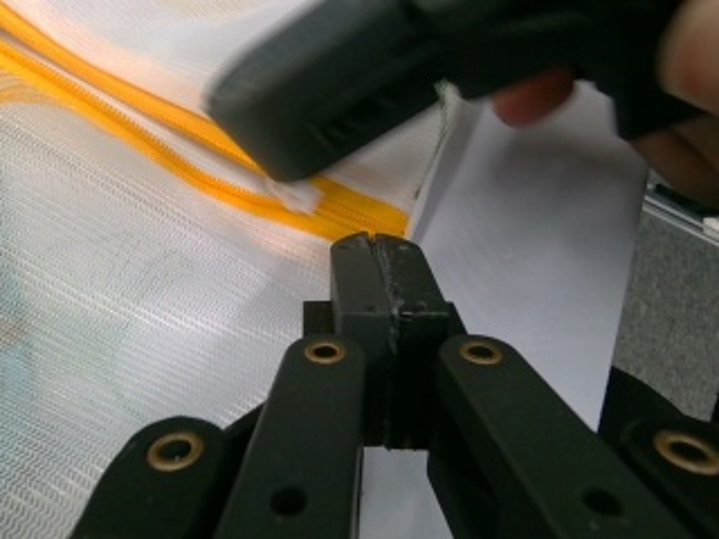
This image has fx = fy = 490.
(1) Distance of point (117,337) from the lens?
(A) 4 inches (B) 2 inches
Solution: (A) 4 inches
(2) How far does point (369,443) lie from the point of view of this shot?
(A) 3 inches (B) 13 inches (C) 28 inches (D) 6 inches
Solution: (A) 3 inches
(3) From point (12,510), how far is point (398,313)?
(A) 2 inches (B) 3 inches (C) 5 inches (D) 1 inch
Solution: (B) 3 inches
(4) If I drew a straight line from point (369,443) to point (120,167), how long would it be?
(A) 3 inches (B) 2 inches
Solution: (A) 3 inches
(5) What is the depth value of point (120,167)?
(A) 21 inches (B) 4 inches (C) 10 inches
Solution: (B) 4 inches
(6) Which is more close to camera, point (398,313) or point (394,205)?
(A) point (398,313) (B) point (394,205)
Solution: (A) point (398,313)
